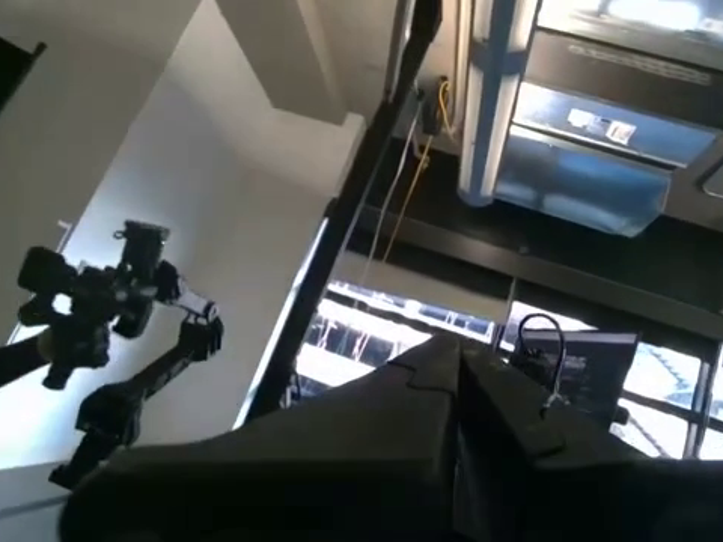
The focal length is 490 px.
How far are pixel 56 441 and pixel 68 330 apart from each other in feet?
9.696

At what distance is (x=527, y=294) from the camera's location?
3.604 metres

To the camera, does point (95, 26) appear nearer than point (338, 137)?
Yes

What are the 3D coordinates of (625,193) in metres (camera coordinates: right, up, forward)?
(1.284, 0.378, 2.247)

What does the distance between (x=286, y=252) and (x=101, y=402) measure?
279.0 centimetres

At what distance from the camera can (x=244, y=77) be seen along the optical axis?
3467 mm

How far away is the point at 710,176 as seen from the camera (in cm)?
248.3

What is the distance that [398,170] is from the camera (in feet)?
11.419

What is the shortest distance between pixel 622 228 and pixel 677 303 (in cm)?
96.4

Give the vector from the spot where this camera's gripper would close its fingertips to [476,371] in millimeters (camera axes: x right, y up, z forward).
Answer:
(-2, 1, -23)

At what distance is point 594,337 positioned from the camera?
1287 millimetres

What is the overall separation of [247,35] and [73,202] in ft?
4.654

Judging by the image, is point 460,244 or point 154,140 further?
point 460,244

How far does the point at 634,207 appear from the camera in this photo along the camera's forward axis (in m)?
2.320

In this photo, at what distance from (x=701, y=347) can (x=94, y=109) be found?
4.172 metres

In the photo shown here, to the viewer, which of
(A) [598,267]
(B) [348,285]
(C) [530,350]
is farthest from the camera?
(B) [348,285]

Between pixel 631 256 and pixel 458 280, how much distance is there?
1.262 m

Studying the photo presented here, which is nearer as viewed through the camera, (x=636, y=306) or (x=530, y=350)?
(x=530, y=350)

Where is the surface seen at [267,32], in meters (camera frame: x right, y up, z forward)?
(-0.556, 1.431, 2.990)

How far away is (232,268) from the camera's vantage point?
3.589 metres

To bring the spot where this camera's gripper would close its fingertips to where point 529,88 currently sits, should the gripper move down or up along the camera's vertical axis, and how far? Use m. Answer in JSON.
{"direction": "up", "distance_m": 0.751}

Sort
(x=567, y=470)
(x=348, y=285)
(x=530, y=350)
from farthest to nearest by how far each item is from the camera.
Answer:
(x=348, y=285), (x=530, y=350), (x=567, y=470)

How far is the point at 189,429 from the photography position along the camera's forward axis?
11.130ft

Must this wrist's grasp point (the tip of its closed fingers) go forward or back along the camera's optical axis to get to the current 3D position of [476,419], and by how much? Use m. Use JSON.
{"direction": "back", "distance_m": 0.026}

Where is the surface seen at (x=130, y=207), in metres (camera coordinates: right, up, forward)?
(-1.280, 0.358, 2.873)

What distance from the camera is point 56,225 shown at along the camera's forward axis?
265.9 cm

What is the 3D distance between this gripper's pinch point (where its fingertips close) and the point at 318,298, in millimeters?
742
